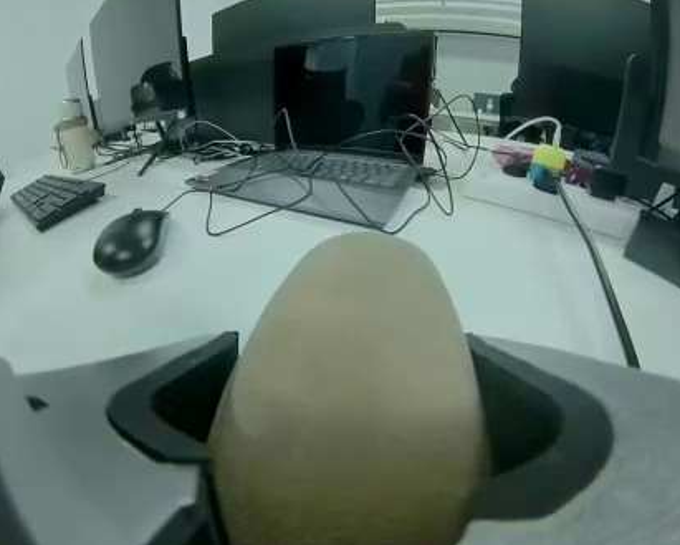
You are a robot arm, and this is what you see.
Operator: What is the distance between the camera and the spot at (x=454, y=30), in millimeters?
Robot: The distance from the camera to the spot at (x=454, y=30) is 1980mm.
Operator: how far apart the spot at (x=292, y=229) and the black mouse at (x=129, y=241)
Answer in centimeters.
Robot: Going straight from the spot at (x=292, y=229) to the black mouse at (x=129, y=241) covers 14.7cm.
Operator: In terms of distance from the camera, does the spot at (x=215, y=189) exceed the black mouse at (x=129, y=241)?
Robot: yes
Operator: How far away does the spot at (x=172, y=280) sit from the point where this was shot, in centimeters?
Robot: The estimated depth of the spot at (x=172, y=280) from the camera is 18.1cm.
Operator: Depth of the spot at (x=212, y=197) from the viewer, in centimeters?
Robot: The estimated depth of the spot at (x=212, y=197) from the camera is 29.7cm.
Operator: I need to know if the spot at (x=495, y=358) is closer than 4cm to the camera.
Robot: no
